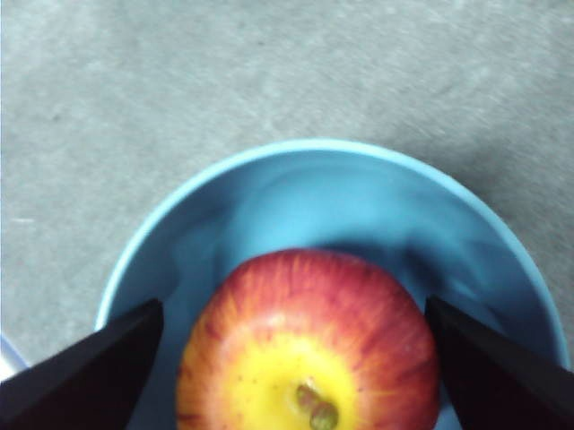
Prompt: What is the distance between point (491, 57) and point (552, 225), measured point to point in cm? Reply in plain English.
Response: Approximately 7.0 cm.

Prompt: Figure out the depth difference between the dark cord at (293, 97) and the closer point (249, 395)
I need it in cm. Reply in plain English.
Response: There isn't a dark cord in this view.

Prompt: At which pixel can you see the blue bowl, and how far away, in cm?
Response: (296, 193), 13.4 cm

